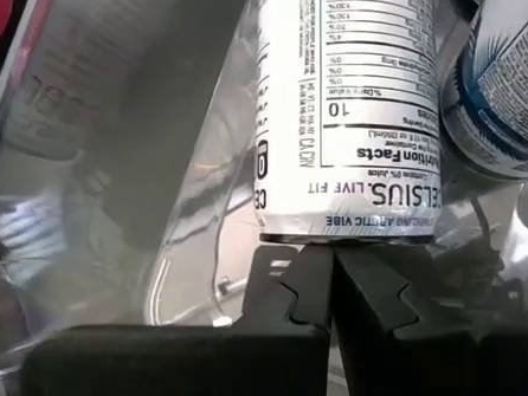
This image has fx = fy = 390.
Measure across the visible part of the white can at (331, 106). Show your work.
True span ≈ 4.9 cm
Edges: (257, 106), (437, 106)
Span in the image = 437 − 257 = 180 px
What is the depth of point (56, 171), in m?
0.18
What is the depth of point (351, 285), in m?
0.08
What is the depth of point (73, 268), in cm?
17.7
